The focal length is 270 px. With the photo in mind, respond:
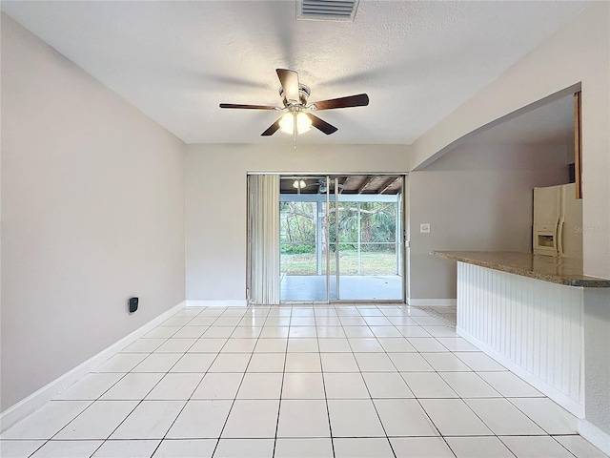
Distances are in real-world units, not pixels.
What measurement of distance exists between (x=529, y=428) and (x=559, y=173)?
406 centimetres

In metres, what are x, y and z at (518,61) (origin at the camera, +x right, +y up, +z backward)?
(1.58, 1.24, -2.02)

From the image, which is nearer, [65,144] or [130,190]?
[65,144]

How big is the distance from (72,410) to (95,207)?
1.49m

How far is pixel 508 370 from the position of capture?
229 centimetres

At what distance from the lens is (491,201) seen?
412cm

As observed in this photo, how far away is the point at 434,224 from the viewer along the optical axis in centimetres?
414

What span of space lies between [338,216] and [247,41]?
9.45 ft

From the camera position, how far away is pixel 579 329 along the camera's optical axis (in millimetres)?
1711

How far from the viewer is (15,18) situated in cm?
166

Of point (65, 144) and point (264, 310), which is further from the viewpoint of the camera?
point (264, 310)

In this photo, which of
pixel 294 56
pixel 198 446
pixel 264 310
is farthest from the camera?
pixel 264 310

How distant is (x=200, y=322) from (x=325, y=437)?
7.76 ft

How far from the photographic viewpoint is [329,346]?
274 centimetres

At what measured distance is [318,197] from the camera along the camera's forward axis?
4434 mm

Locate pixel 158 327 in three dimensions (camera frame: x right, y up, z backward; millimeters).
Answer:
(-1753, -1182, -3266)

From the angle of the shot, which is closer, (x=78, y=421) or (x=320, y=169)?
(x=78, y=421)

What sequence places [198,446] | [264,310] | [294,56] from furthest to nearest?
1. [264,310]
2. [294,56]
3. [198,446]

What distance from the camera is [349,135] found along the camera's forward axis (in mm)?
3691

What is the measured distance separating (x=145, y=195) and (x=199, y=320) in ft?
5.55

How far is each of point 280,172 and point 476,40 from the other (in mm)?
2794

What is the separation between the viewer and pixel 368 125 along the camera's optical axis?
333cm

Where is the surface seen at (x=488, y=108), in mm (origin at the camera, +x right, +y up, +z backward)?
(1600, 1051, -2377)
